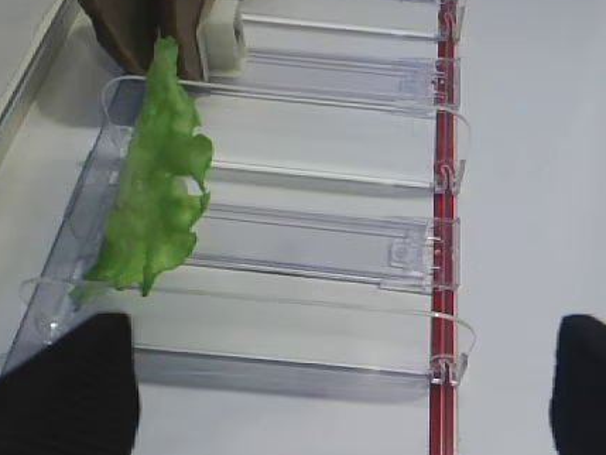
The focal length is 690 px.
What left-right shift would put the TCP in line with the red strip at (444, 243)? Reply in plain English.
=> 4.8 cm to the right to line up with the red strip at (444, 243).
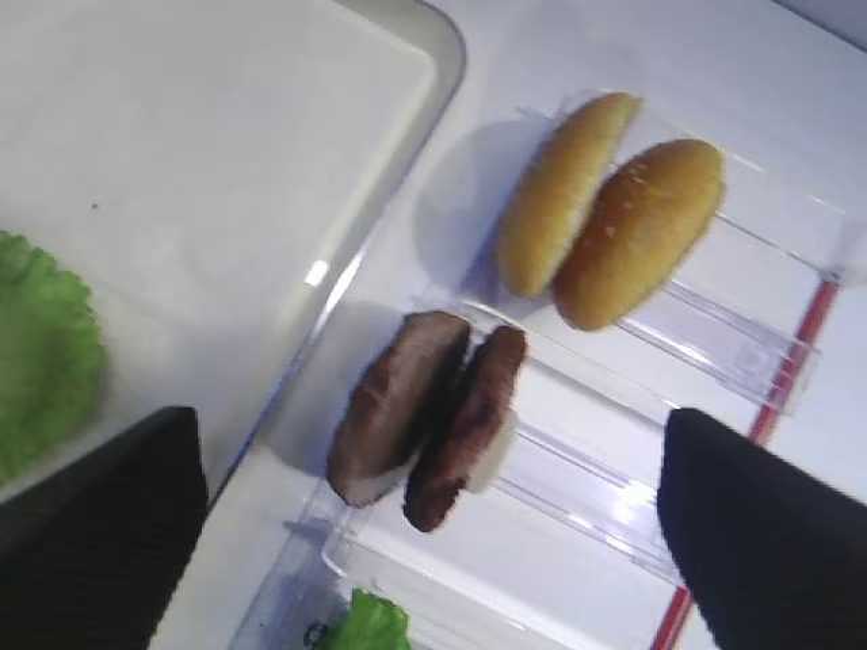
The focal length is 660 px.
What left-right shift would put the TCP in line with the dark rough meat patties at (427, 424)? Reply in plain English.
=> 0.3 cm to the left to line up with the dark rough meat patties at (427, 424).
